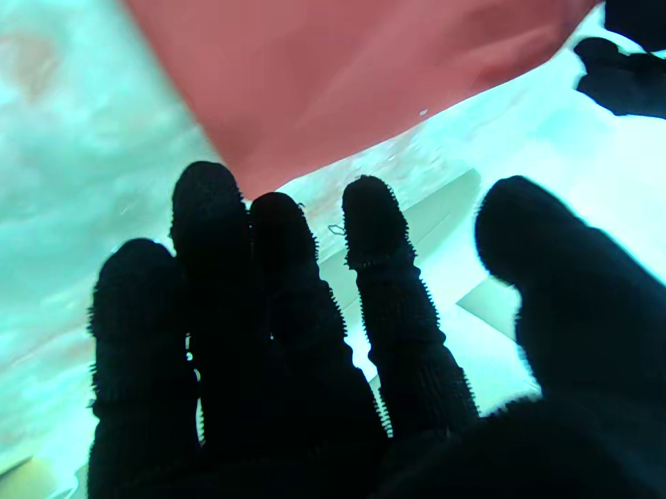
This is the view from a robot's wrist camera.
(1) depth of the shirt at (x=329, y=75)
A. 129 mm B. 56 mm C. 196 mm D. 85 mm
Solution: C
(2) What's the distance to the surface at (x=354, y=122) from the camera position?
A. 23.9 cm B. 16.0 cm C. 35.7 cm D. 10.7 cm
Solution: A
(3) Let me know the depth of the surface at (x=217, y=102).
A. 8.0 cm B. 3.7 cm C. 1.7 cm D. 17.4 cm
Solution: D
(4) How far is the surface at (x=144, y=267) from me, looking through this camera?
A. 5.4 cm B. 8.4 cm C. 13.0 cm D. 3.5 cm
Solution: B
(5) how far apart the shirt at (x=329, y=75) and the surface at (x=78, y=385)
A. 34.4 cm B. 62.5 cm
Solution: A
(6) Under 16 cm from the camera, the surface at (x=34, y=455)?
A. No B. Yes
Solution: A
